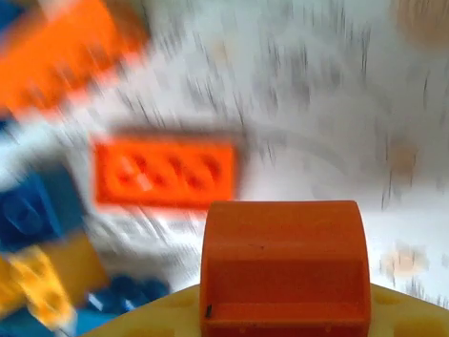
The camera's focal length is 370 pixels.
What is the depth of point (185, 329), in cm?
6.9
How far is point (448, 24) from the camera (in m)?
0.155
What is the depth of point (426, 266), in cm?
16.7
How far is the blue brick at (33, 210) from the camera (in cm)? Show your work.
Real size ≈ 2.9 cm
Edges: (24, 179), (43, 242)
Apparent size = √((43 − 24)² + (242 − 179)²) = 66 px
Depth = focal length × real size / apparent size = 370 × 2.9 / 66 = 16.3 cm
